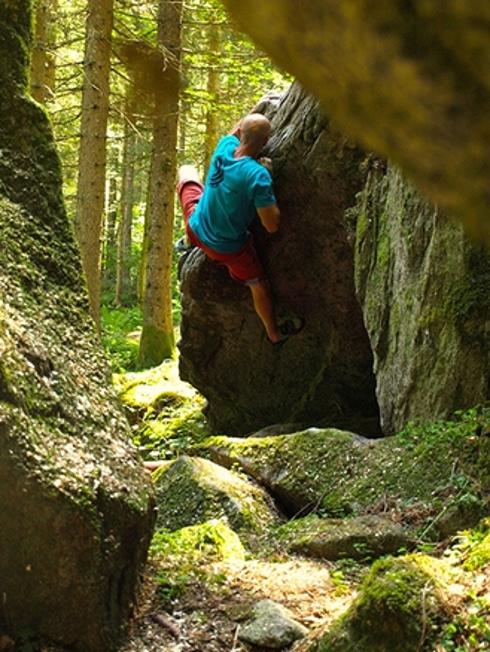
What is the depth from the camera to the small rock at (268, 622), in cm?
374.0
